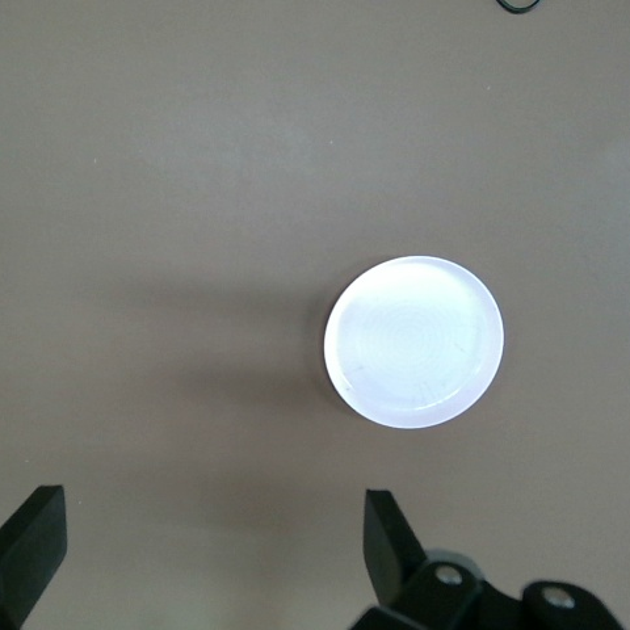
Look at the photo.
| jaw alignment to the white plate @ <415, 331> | 19 centimeters to the right, 0 centimeters up |
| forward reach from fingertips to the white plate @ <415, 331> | 38 centimeters |
